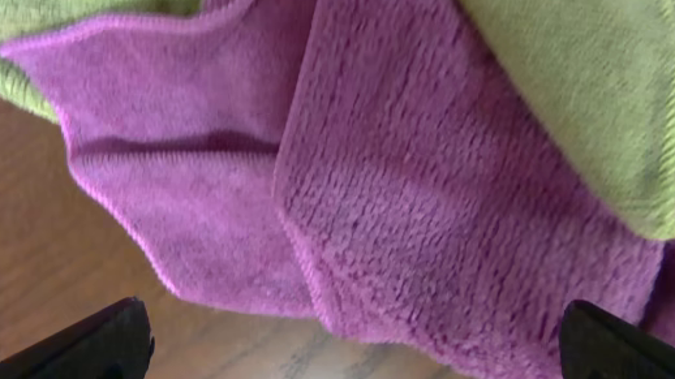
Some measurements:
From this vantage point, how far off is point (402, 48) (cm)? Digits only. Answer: 12.8
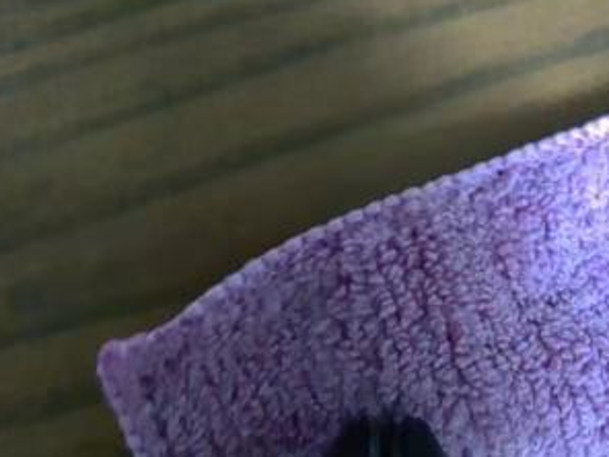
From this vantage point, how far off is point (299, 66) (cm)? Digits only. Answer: 10.1
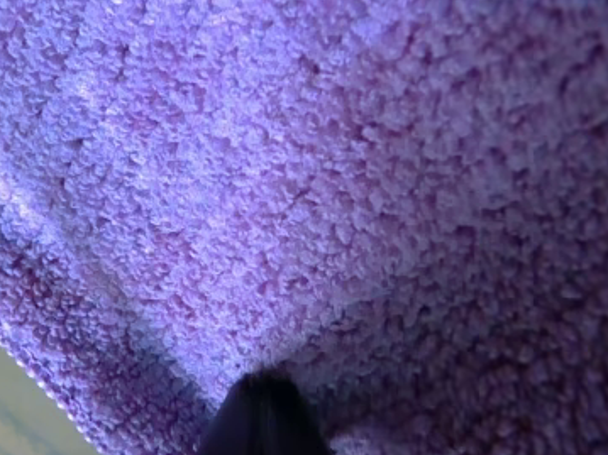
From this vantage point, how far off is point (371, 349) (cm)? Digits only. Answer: 8.7
